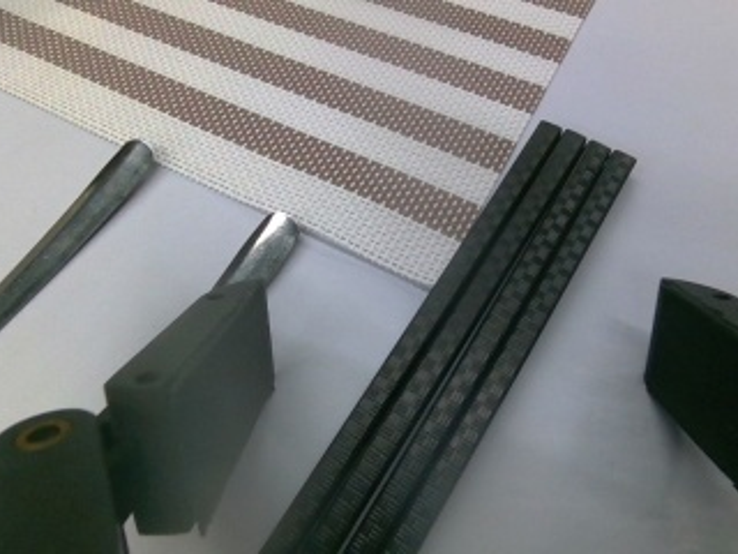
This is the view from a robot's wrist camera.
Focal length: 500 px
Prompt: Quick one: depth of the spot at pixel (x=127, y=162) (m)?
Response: 0.130 m

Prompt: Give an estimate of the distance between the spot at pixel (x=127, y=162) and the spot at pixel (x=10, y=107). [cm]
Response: 5.0 cm

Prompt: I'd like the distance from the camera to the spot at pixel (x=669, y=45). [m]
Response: 0.141 m

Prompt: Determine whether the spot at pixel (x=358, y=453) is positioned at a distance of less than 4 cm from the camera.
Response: No

